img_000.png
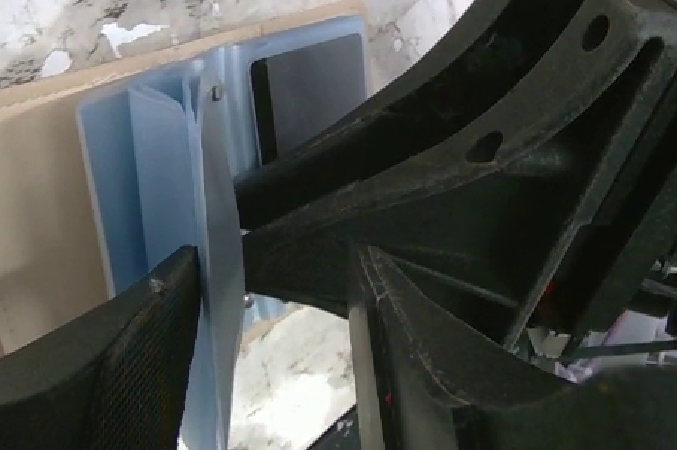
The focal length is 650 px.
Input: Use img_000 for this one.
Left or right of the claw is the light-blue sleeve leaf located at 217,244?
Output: Left.
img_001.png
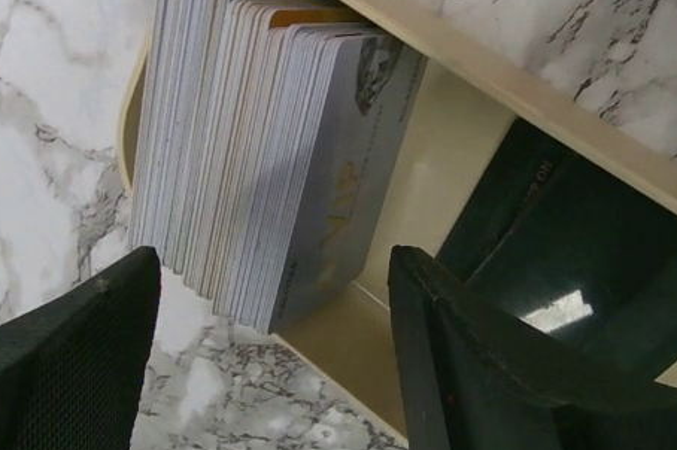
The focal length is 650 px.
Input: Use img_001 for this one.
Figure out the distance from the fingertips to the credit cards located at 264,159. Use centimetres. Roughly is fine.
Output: 3 centimeters.
